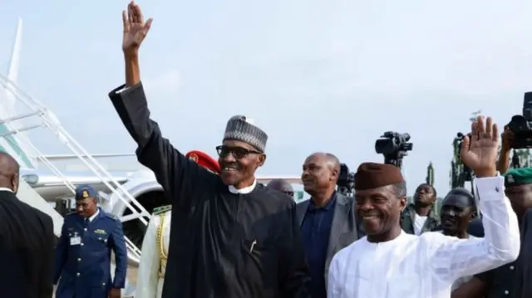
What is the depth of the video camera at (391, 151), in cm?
458.6
